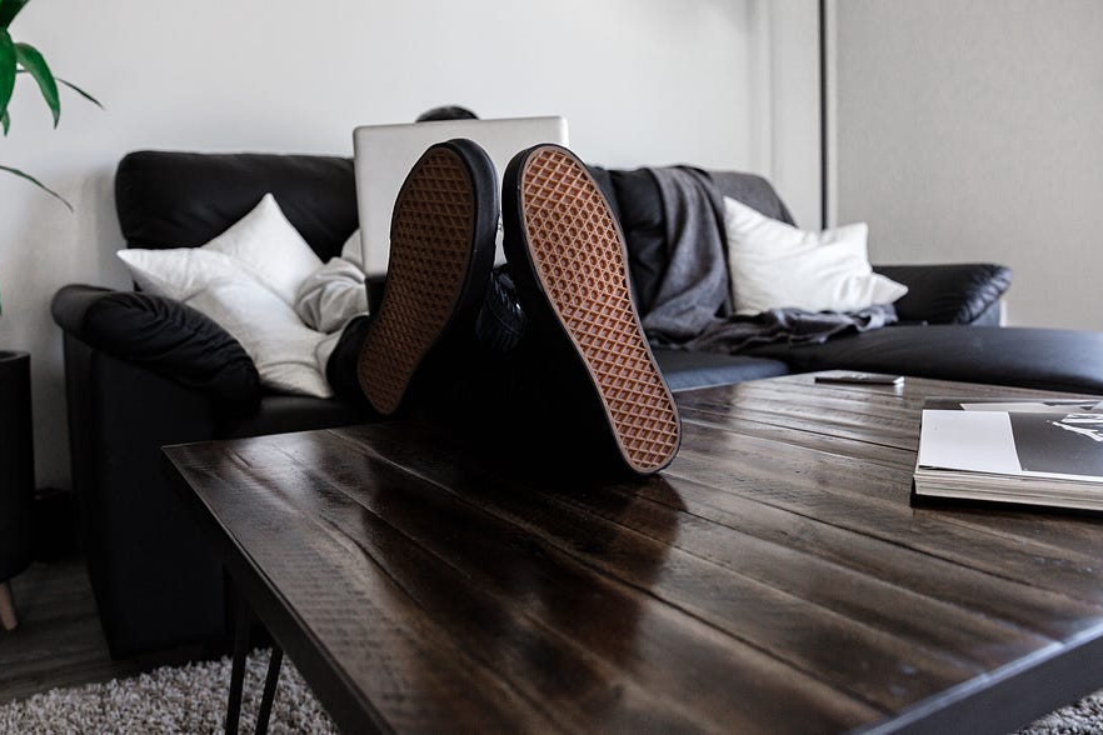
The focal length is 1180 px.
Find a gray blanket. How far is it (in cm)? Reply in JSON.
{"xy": [705, 281], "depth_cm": 322.7}
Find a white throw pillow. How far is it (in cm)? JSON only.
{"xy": [248, 295], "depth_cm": 241.3}
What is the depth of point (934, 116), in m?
3.833
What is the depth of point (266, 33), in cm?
311.0
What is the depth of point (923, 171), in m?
3.906
